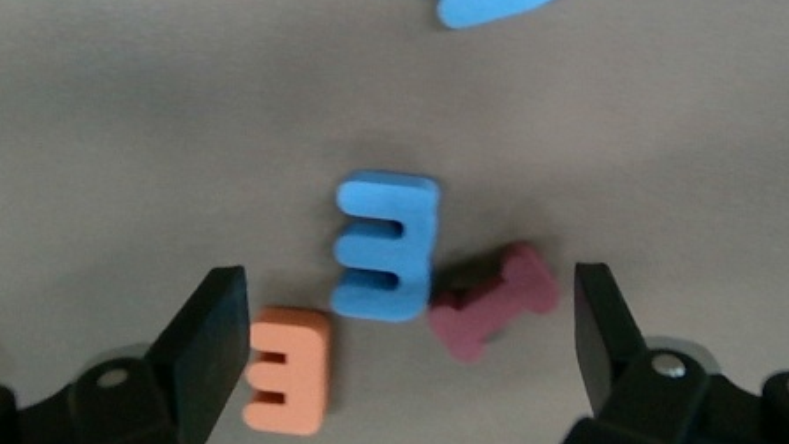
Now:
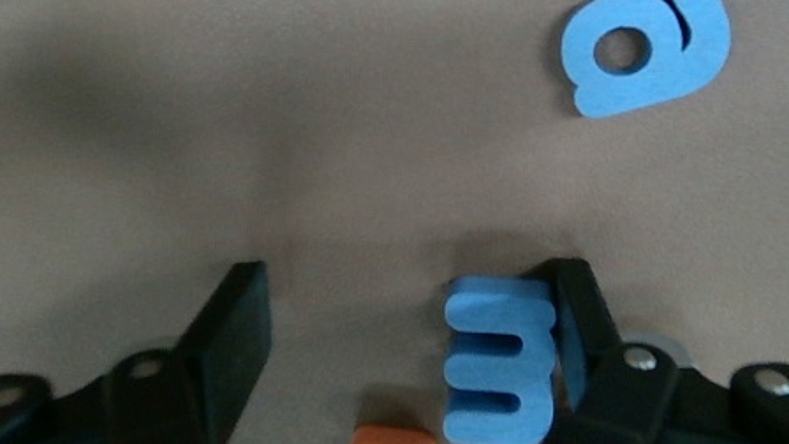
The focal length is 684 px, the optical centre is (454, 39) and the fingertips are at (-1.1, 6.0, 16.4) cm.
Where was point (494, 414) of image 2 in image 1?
[376, 291]
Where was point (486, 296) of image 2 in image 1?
[375, 187]
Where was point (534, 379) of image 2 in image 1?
[412, 260]
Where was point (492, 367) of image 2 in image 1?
[377, 249]
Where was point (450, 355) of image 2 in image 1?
[340, 236]
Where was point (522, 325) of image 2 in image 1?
[404, 212]
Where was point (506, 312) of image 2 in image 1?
[391, 201]
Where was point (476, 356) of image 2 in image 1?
[363, 239]
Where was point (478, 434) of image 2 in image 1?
[361, 307]
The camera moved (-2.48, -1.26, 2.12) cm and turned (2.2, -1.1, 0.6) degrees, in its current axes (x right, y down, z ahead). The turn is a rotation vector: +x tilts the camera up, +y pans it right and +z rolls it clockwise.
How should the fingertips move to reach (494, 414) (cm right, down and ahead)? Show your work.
In image 1: (376, 291)
Lens distortion: small
Without the rotation = (376, 291) rotated by (-2.2, 1.1, -0.6) degrees = (391, 321)
Disparity in x = 391 − 494 = -103 px
Pixels from centre = 391 − 454 = -63 px
Depth = (focal length × move right − pixels from centre × move ahead) / disparity = (684 × (-2.48) − (-63) × 2.12) / (-103) = (-1696.32 − (-133.56)) / (-103) = -1562.76 / (-103) = 15.2 cm
Right of the camera = (x − centre x) × depth / focal length = (494 − 454) × 15.2 / 684 = 0.9 cm
Down from the camera = (y − centre y) × depth / focal length = (414 − 39) × 15.2 / 684 = 8.3 cm
Offset = (right, down, depth) − fingertips = (0.9, 8.3, 15.2) − (-1.1, 6.0, 16.4) = (2.0, 2.3, -1.2) cm
Is that point where the fingertips would close? no
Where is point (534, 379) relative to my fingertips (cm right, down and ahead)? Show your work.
In image 1: (412, 260)
Lens distortion: small
Without the rotation = (412, 260) rotated by (-2.2, 1.1, -0.6) degrees = (427, 290)
Disparity in x = 427 − 534 = -107 px
Pixels from centre = 427 − 454 = -27 px
Depth = (focal length × move right − pixels from centre × move ahead) / disparity = (684 × (-2.48) − (-27) × 2.12) / (-107) = (-1696.32 − (-57.24)) / (-107) = -1639.08 / (-107) = 15.3 cm
Right of the camera = (x − centre x) × depth / focal length = (534 − 454) × 15.3 / 684 = 1.8 cm
Down from the camera = (y − centre y) × depth / focal length = (379 − 39) × 15.3 / 684 = 7.6 cm
Offset = (right, down, depth) − fingertips = (1.8, 7.6, 15.3) − (-1.1, 6.0, 16.4) = (2.9, 1.6, -1.1) cm
Is that point where the fingertips would close? maybe
